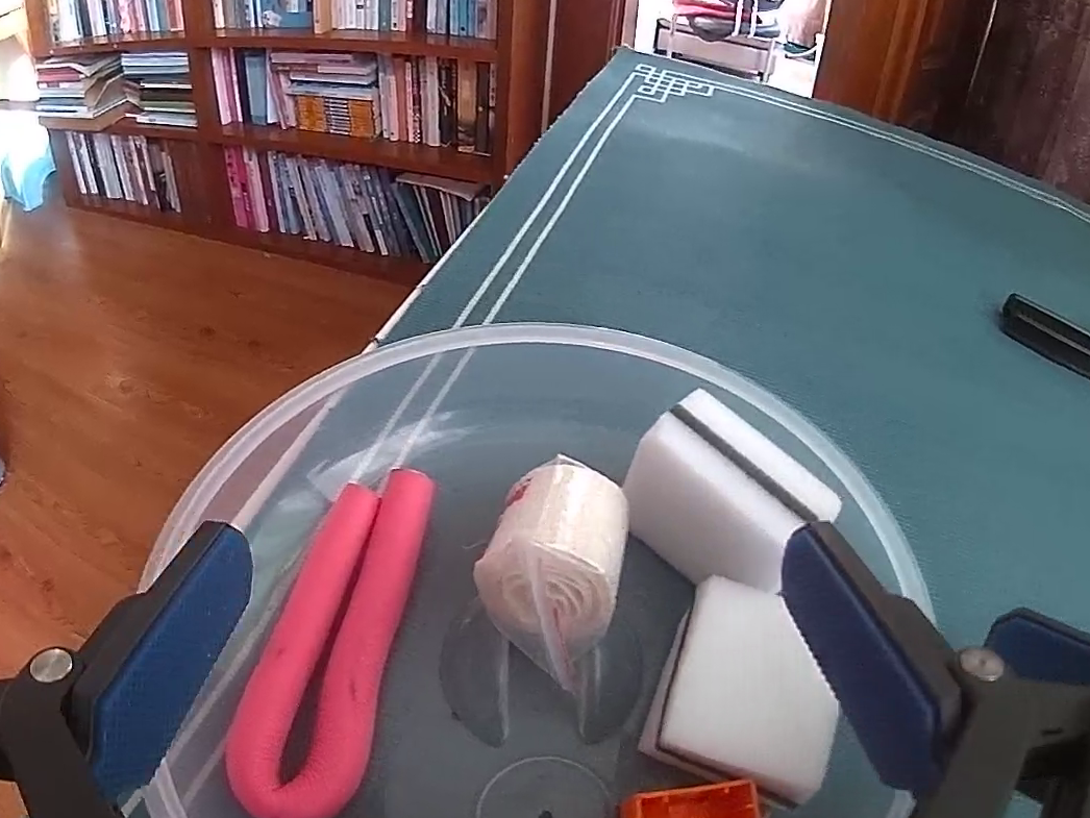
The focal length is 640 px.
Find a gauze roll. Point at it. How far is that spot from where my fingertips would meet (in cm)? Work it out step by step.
Where the fingertips would meet: pixel (516, 510), depth: about 13.1 cm
Gauze roll: pixel (554, 571), depth: about 15.1 cm
Forward = object depth - fingertip depth = 15.1 - 13.1 = 2.0 cm
Right of the fingertips: about 0.9 cm
Down from the fingertips: about 2.2 cm
Straight-line distance = sqrt(forward^2 + right^2 + down^2) = sqrt(2.0^2 + 0.9^2 + 2.2^2) = 3.1 cm
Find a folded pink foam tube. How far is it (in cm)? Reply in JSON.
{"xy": [329, 654], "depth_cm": 16.4}
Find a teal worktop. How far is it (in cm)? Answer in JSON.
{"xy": [839, 257], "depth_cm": 33.6}
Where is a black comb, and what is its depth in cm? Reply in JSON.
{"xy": [1065, 341], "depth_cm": 27.0}
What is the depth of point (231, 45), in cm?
125.7
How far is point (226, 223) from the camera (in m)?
1.610
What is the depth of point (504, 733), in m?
0.154
